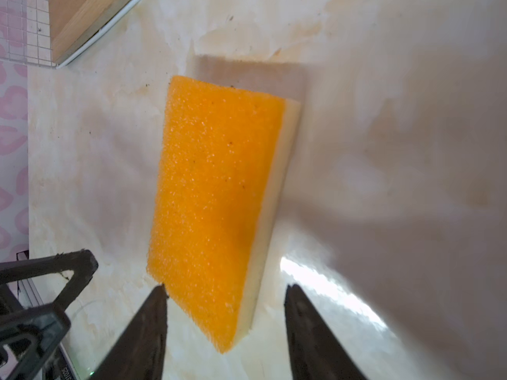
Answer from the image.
the sponge camera depth ... 11.4 centimetres.
